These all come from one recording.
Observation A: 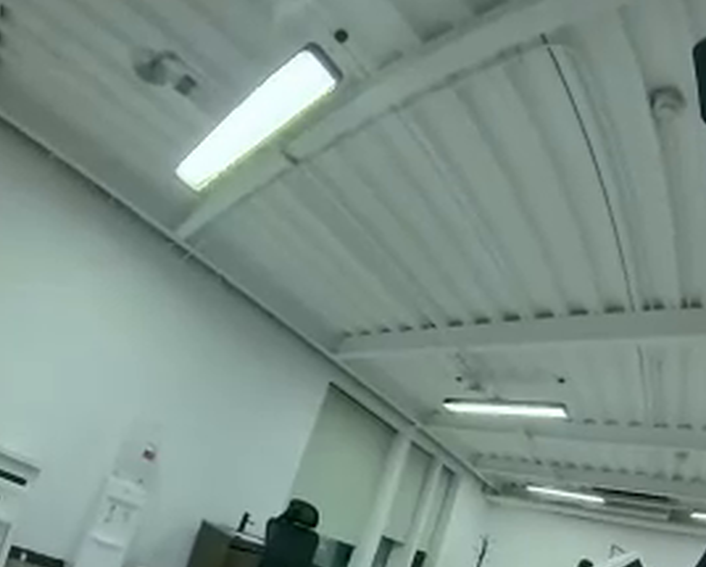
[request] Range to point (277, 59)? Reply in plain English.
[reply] Along the camera's viewing axis, point (277, 59) is 6.4 feet out.
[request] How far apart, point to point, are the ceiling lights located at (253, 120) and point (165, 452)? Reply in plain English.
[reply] A string stretched from the ceiling lights located at (253, 120) to point (165, 452) would measure 8.5 feet.
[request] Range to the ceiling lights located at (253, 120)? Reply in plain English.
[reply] In camera coordinates, the ceiling lights located at (253, 120) have a depth of 5.9 feet.
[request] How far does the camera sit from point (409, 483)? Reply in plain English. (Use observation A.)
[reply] The z-distance from the camera to point (409, 483) is 16.3 feet.
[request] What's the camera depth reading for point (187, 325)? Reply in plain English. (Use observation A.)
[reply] The depth of point (187, 325) is 10.7 feet.
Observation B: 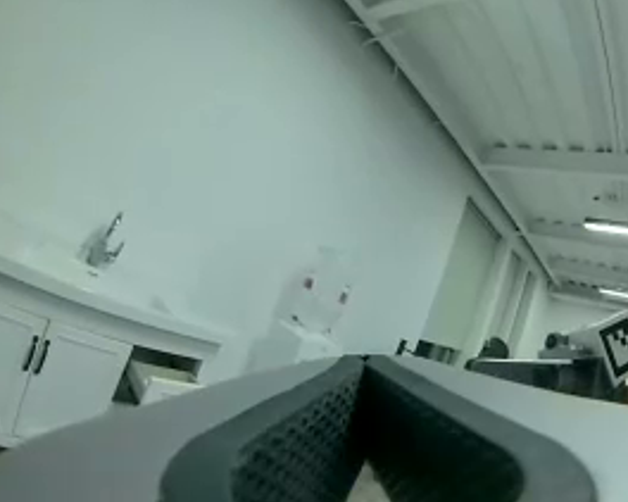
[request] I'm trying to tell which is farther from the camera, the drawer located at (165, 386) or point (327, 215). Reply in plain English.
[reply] Seen from the camera, of the drawer located at (165, 386) and point (327, 215) the further one is point (327, 215).
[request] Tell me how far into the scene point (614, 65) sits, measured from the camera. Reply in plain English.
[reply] Along the camera's viewing axis, point (614, 65) is 5.1 feet out.
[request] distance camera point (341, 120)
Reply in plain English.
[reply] Along the camera's viewing axis, point (341, 120) is 7.4 feet out.
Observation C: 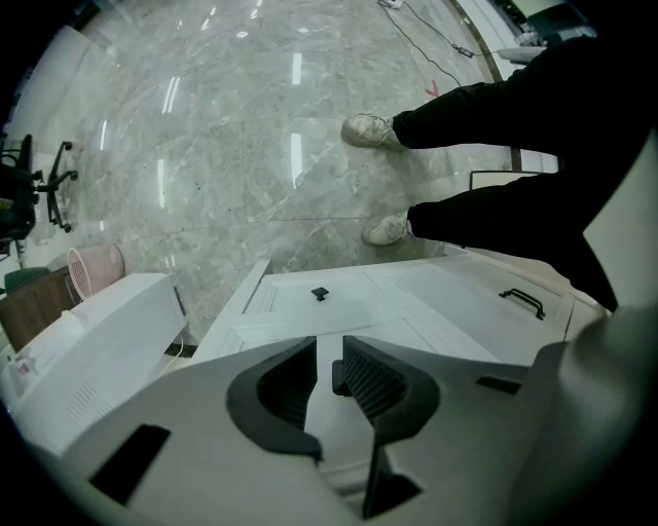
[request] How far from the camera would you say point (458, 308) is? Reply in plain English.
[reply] Measured from the camera, point (458, 308) is 0.9 feet away.
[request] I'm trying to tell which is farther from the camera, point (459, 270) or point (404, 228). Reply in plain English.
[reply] Of the pair point (459, 270) and point (404, 228), the one farther out is point (404, 228).
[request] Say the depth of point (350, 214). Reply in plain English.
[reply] From the viewpoint of this photo, point (350, 214) is 2.0 feet away.
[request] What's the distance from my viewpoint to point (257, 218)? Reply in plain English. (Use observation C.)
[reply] The depth of point (257, 218) is 1.8 feet.
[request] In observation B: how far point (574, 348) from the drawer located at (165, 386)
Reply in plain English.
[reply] As the crow flies, point (574, 348) to the drawer located at (165, 386) is 3.8 feet.
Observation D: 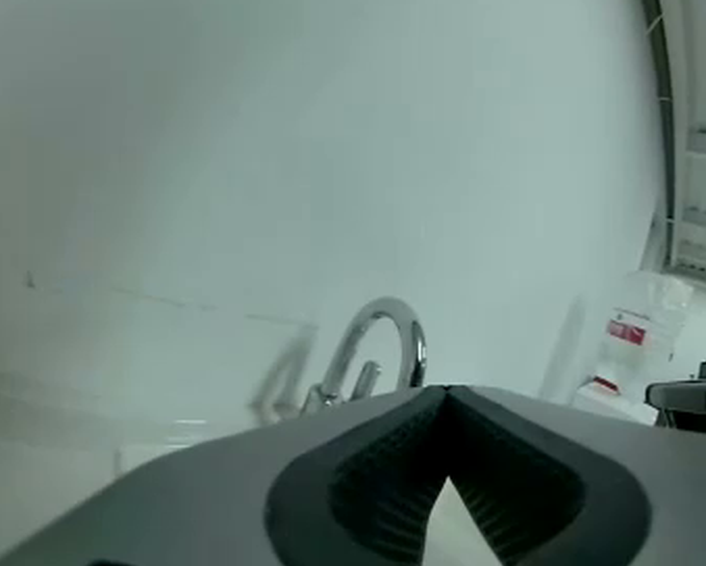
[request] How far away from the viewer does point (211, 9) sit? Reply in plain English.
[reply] The camera depth at point (211, 9) is 0.8 feet.
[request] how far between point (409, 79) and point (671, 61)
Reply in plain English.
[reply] Point (409, 79) and point (671, 61) are 6.7 feet apart.
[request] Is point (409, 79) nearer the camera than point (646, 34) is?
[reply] yep
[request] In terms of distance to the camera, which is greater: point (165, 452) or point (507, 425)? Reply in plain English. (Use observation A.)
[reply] Of point (165, 452) and point (507, 425), the more distant from the viewpoint is point (507, 425).
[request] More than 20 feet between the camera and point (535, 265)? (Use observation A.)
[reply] nope
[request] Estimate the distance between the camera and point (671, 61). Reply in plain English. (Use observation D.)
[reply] Point (671, 61) lies at roughly 3.0 feet from the camera.
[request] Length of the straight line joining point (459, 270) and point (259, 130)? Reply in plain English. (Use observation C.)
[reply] Measured in 3D, the distance from point (459, 270) to point (259, 130) is 2.9 feet.
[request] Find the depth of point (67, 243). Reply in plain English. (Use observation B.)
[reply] Measured from the camera, point (67, 243) is 4.8 feet away.
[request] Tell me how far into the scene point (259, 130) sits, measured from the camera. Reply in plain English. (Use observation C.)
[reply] Looking through the camera, point (259, 130) is about 1.5 feet away.
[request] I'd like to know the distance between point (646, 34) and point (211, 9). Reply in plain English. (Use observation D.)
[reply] The 3D distance between point (646, 34) and point (211, 9) comes to 7.0 feet.
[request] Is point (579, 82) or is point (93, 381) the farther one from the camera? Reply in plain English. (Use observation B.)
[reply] Checking point (579, 82) against point (93, 381), the farther from the camera turns out to be point (579, 82).
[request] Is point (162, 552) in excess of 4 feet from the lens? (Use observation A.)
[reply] yep
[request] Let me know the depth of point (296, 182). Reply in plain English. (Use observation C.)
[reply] The estimated depth of point (296, 182) from the camera is 1.8 feet.
